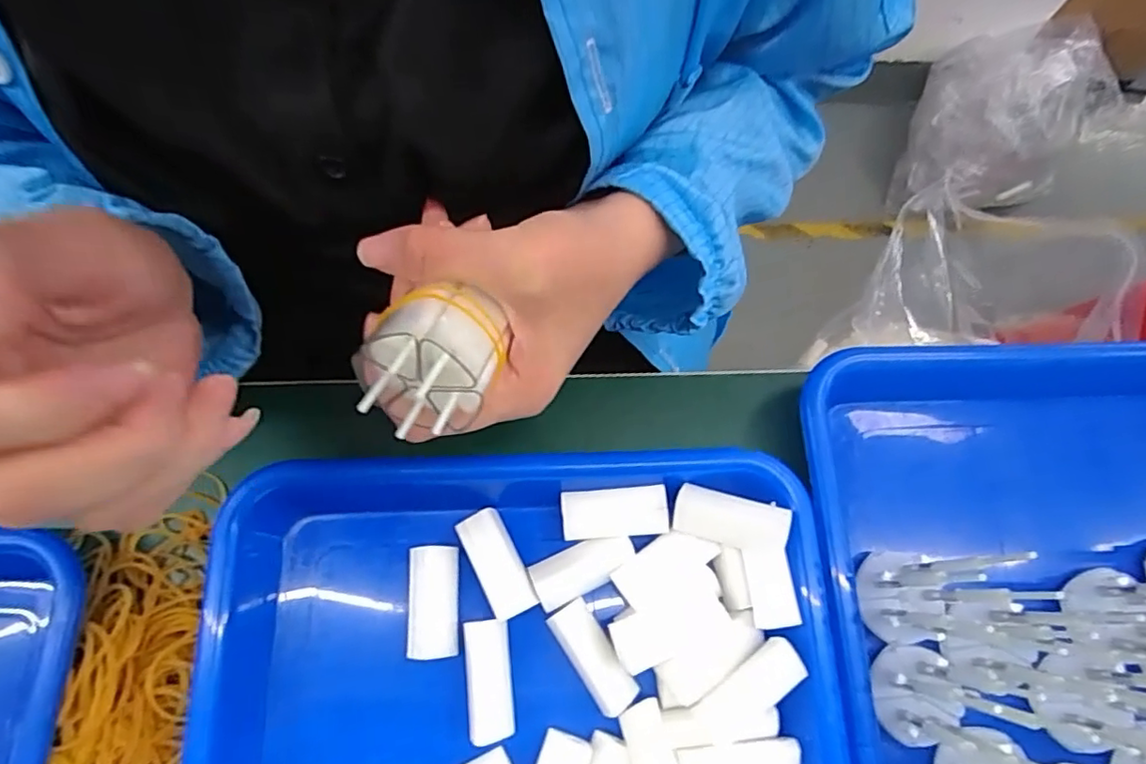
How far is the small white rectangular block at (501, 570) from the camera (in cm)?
25.2
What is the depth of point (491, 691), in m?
0.232
